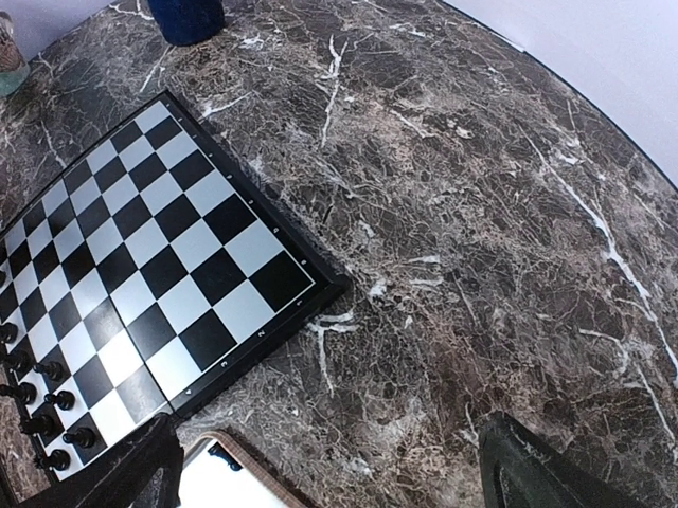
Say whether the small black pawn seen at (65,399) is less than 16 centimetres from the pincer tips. No
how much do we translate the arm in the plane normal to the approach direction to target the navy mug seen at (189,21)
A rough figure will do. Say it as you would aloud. Seventeen centimetres to the left, nineteen centimetres up
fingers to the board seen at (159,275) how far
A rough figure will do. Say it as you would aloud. Twenty centimetres
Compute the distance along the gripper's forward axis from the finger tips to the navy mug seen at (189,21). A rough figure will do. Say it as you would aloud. Thirty-seven centimetres
